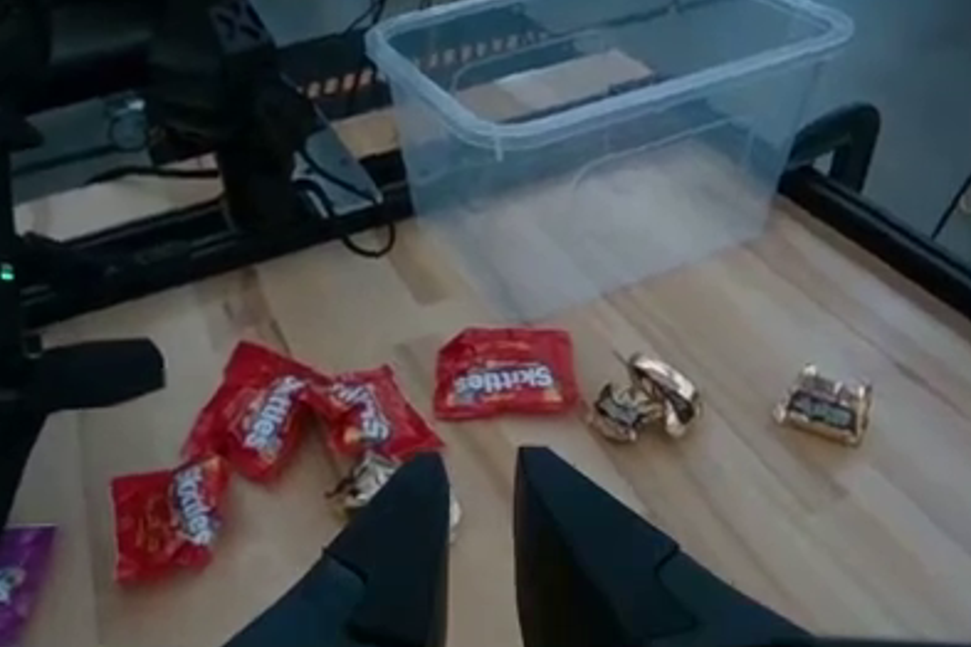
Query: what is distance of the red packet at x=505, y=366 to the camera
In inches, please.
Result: 18.8
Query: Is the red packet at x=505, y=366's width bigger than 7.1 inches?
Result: No.
